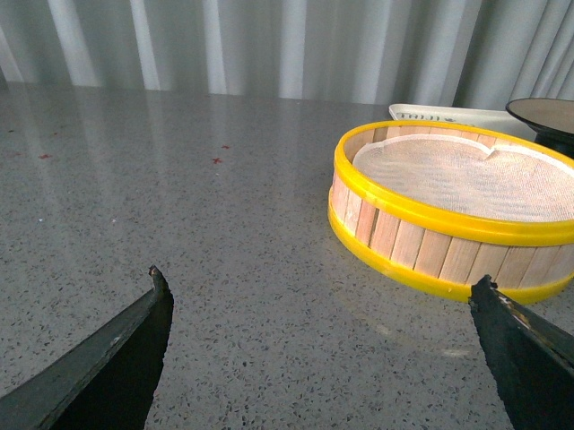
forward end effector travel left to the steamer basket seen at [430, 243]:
125mm
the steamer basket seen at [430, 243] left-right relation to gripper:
right
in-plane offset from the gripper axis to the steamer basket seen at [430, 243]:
90mm to the right, 66mm down
